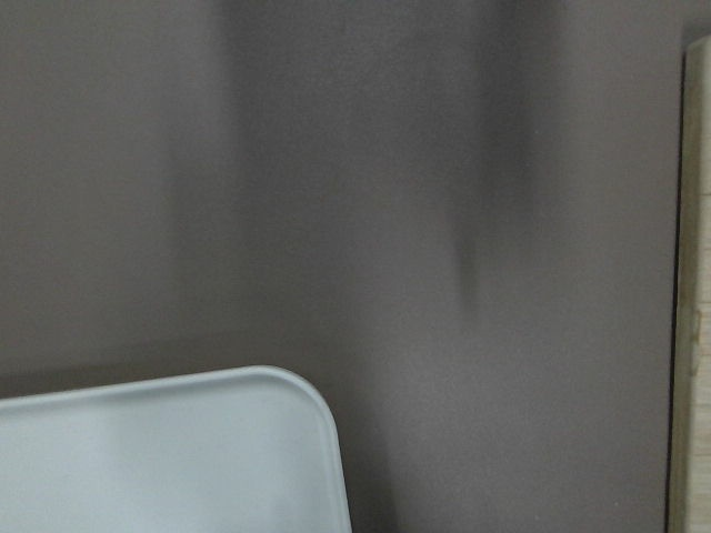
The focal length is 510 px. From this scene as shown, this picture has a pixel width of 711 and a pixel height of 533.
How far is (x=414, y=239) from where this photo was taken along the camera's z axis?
22.9cm

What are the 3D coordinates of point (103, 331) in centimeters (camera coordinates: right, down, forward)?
(-11.9, 3.1, 24.1)

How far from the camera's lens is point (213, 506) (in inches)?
9.71

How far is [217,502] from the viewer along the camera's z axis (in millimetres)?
246

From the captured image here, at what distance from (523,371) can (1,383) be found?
0.248 meters

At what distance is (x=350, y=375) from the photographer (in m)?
0.239

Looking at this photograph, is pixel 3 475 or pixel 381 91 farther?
pixel 3 475

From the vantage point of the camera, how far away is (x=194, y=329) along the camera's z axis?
0.239 meters

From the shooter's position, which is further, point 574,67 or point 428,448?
point 428,448

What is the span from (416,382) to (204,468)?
0.108 m

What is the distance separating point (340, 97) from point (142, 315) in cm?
13.5

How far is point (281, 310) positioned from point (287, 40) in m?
0.119

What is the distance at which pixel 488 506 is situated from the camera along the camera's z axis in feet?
0.798

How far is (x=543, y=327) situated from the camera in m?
0.232

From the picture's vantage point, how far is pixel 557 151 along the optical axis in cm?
22.2

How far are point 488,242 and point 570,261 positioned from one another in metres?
0.037

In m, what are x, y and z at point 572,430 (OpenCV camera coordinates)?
(0.100, 0.076, 0.237)

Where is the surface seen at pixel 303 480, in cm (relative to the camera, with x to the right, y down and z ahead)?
(-2.5, 10.1, 24.2)

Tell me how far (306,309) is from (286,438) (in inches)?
2.41

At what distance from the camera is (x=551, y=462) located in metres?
0.239
